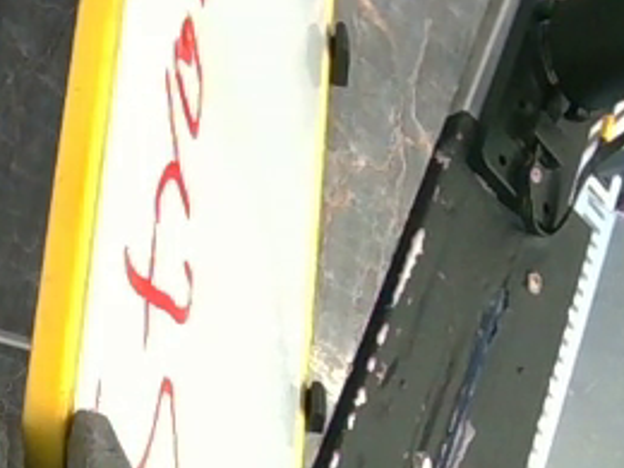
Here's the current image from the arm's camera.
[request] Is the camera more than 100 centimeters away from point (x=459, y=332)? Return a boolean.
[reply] false
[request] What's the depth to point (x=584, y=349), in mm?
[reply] 598 millimeters
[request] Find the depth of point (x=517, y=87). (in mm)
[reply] 582 millimeters
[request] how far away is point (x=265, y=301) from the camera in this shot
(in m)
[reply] 0.304 meters
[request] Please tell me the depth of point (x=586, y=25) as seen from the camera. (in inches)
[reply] 22.9 inches
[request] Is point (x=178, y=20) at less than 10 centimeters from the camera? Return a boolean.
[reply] false
